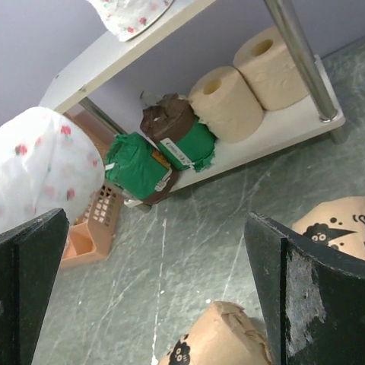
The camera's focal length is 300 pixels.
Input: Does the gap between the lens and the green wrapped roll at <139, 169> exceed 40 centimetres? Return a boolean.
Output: true
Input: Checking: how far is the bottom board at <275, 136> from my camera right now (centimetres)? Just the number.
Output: 55.3
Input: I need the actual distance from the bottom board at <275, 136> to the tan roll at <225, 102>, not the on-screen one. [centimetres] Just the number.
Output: 10.9
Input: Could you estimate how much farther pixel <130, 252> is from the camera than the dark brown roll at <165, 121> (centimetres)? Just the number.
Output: 14.3
